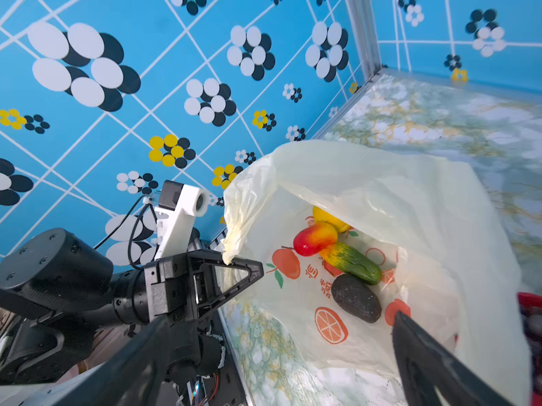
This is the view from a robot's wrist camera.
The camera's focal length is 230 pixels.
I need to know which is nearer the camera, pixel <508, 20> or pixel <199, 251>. pixel <199, 251>
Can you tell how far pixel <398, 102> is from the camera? 543 mm
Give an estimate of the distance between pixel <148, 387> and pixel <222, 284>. 174 mm
